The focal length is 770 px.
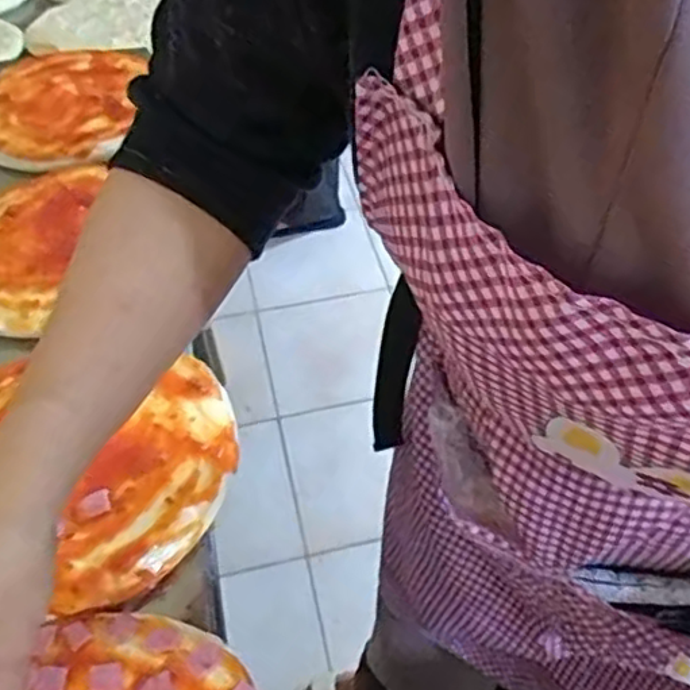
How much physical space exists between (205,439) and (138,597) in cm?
10.1

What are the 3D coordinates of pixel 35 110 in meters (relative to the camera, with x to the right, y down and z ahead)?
(-0.306, -0.234, 0.795)

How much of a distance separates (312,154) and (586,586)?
0.275m

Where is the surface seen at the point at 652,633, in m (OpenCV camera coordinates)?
(0.174, 0.163, 0.426)

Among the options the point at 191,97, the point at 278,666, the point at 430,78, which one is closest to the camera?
the point at 430,78

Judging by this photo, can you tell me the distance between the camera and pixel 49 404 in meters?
0.346

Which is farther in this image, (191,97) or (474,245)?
(191,97)

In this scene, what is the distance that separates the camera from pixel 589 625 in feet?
1.483

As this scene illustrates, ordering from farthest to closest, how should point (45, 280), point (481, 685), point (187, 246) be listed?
point (481, 685), point (45, 280), point (187, 246)

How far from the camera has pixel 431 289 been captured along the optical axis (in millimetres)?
249

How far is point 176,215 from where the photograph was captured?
1.200 ft

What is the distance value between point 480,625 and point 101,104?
61.2cm

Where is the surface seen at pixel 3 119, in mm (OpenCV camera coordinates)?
(-330, -220, 778)

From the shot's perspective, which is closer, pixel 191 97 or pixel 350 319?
pixel 191 97

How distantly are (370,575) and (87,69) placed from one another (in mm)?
891

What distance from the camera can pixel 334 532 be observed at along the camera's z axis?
1.370 m

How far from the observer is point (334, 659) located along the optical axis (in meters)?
1.212

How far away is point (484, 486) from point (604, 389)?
0.264 meters

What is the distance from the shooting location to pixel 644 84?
15.3cm

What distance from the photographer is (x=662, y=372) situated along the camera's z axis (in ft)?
0.644

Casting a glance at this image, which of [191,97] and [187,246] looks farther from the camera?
[187,246]

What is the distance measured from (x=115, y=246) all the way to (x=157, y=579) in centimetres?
20.5

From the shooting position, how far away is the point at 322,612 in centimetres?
127.2
